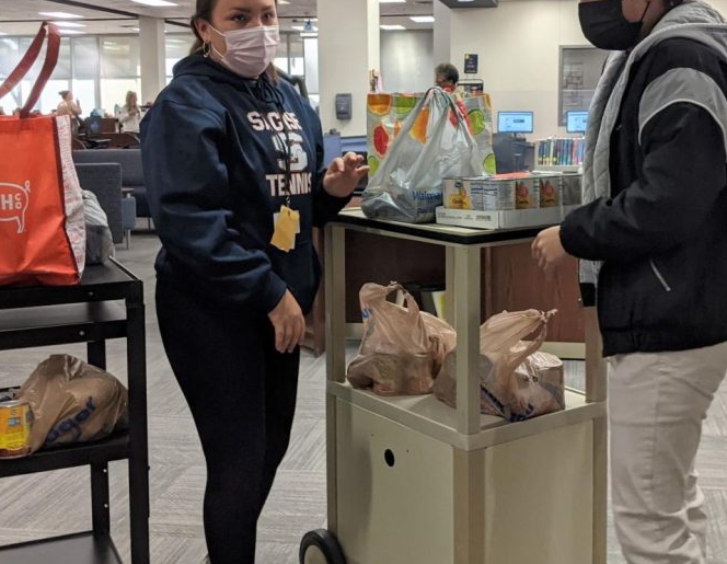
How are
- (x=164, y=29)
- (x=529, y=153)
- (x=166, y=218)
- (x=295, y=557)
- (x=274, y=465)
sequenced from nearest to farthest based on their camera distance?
(x=166, y=218)
(x=274, y=465)
(x=295, y=557)
(x=529, y=153)
(x=164, y=29)

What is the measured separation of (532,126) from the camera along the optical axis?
13376 millimetres

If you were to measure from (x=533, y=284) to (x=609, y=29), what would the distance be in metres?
2.63

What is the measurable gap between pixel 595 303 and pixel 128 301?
2.68 ft

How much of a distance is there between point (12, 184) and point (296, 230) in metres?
0.51

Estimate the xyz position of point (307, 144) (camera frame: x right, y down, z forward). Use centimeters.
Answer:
(-11, -27, 196)

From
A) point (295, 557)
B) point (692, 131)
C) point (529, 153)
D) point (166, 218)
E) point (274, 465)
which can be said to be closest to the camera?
point (692, 131)

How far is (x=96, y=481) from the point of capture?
2.35 meters

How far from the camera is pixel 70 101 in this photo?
13478 mm

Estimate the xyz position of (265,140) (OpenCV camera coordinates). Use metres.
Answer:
(-0.18, -0.26, 1.85)

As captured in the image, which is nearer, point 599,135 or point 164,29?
point 599,135

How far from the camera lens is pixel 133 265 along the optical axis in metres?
7.04

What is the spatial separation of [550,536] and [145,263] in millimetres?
5540

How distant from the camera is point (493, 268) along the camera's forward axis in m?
4.06

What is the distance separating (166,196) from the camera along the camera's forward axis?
173cm

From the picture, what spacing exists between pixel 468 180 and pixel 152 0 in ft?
48.9

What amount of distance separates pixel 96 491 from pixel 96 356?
309mm

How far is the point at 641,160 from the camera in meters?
1.51

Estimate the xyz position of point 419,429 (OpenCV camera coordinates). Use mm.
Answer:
(105, 275, 1903)

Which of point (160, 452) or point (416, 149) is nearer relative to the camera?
point (416, 149)

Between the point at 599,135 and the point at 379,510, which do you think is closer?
the point at 599,135

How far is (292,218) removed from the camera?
187 cm

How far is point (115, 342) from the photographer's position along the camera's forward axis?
482 cm
